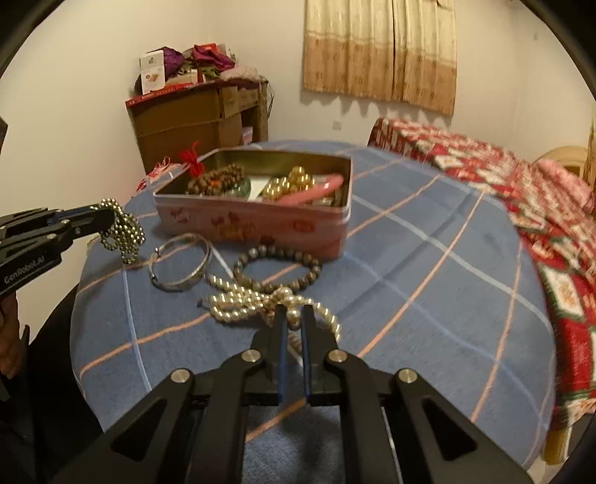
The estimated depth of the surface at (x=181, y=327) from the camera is 14 centimetres.
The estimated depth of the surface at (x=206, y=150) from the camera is 108 centimetres.
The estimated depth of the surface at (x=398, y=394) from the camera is 5 centimetres.
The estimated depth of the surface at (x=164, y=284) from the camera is 17 centimetres.
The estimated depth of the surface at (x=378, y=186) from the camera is 31 centimetres.
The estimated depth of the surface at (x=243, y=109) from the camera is 130 centimetres.
